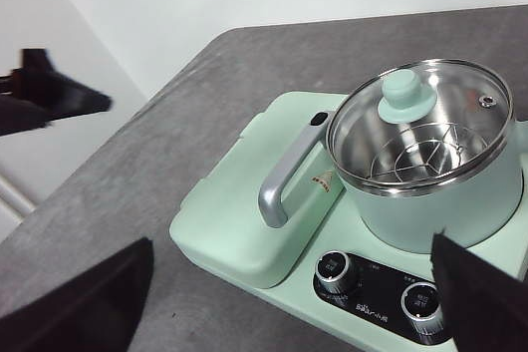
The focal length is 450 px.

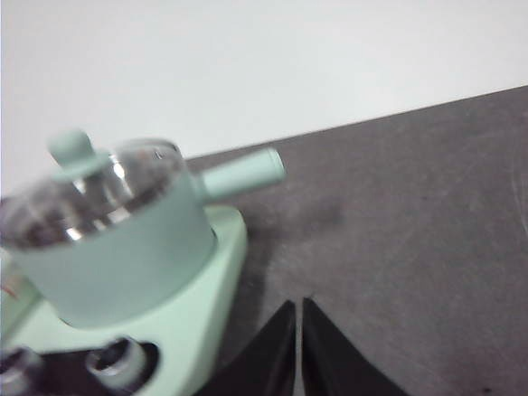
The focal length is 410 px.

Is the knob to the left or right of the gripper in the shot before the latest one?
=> right
